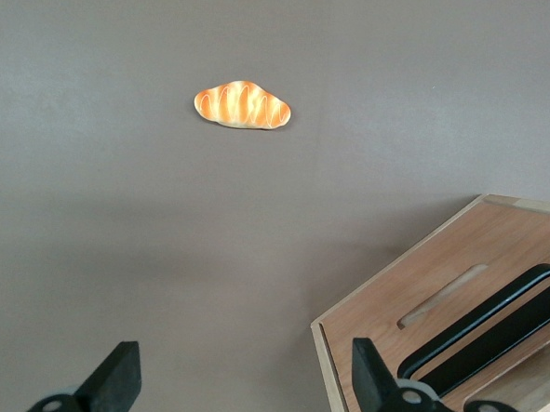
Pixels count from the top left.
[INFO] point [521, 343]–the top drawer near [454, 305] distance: 8.9cm
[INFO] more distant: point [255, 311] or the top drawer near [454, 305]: point [255, 311]
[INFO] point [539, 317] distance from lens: 29.2cm
